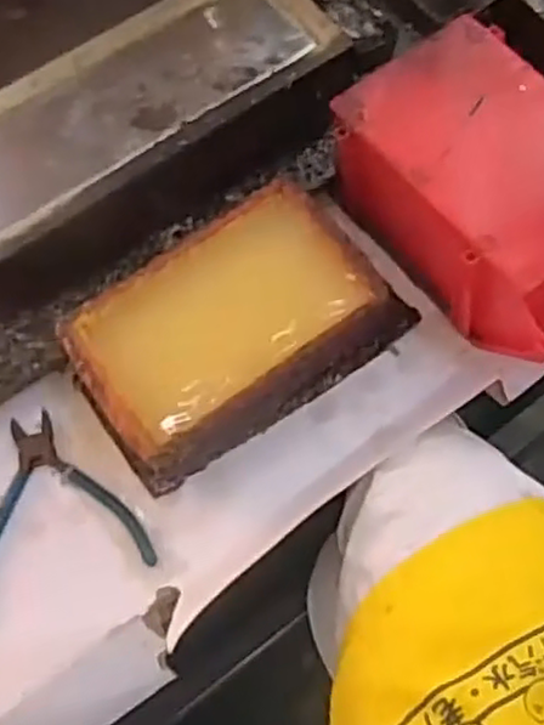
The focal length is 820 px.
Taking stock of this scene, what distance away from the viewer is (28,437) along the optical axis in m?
0.65

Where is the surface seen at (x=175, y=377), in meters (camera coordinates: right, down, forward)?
(-0.062, 0.009, 0.570)

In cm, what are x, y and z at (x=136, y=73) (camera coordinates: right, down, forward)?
(-10.5, -23.1, 66.6)

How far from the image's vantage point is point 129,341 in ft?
1.93

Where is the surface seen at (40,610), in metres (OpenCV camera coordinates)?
(-0.152, 0.166, 0.596)

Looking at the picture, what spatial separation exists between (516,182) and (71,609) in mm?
415

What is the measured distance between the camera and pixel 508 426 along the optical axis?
1237 mm

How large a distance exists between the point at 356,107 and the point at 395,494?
276mm

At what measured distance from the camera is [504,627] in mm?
481

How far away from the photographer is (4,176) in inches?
25.60

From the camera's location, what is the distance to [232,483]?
606mm

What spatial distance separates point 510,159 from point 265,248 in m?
0.18

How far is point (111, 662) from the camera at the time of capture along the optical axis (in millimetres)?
584

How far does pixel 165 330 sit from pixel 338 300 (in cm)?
12.1

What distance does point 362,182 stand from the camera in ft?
1.99

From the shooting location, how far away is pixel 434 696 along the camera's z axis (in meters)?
0.48

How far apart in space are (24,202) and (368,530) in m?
0.35
